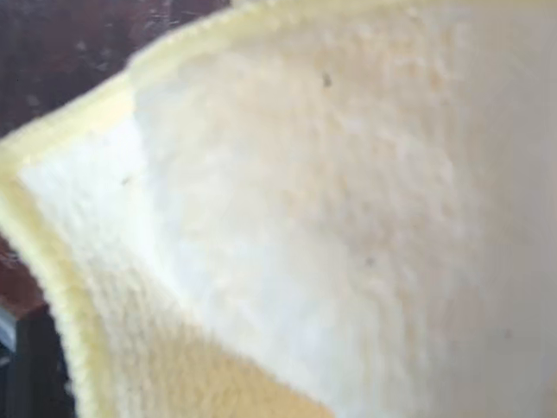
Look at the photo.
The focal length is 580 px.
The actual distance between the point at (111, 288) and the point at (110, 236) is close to 0.8 cm.
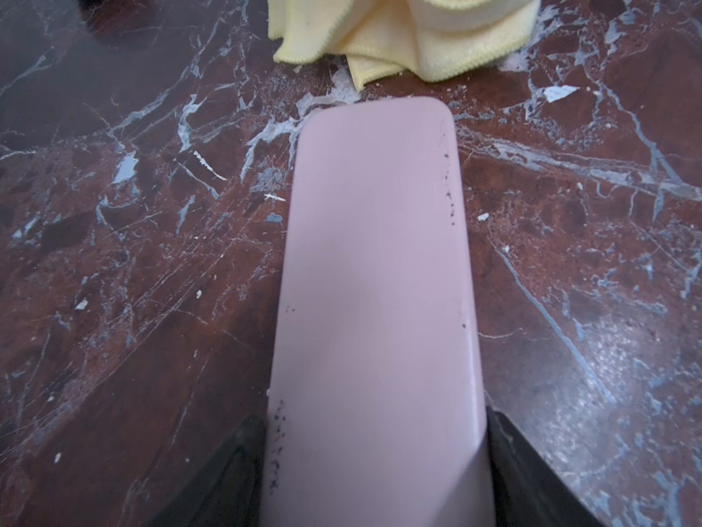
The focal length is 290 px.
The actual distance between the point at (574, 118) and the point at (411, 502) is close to 16.9 cm.
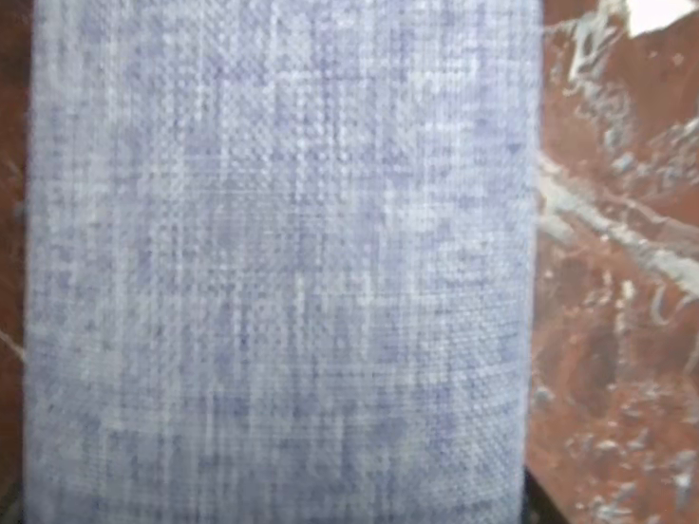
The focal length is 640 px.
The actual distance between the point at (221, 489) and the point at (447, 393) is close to 2.6 cm.
